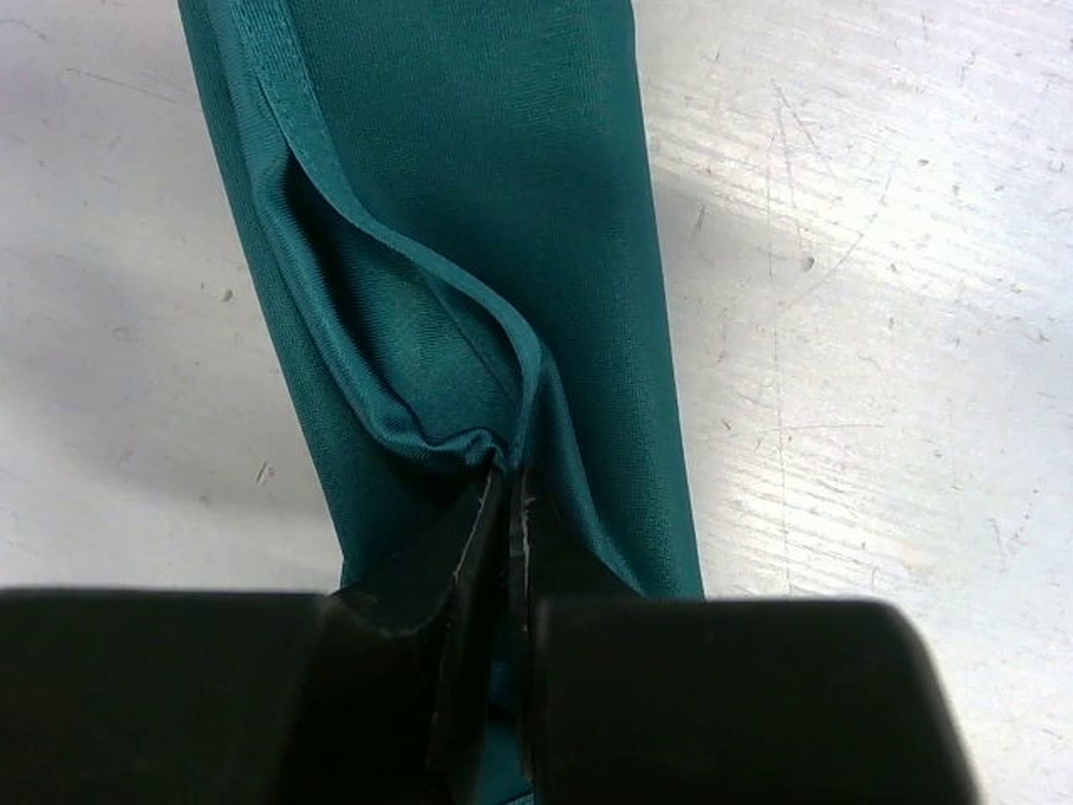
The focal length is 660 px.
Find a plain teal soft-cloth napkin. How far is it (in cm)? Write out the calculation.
Pixel: (433, 166)
Edges: (266, 318), (659, 270)
Size in the image = √((659 − 266)² + (318 − 270)²) = 396 px
True size ≈ 8.5 cm
Depth = focal length × true size ÷ size in the image = 660 × 8.5 ÷ 396 = 14.2 cm
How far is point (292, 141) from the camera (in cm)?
13.5
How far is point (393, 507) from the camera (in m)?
0.151
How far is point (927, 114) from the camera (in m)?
0.125
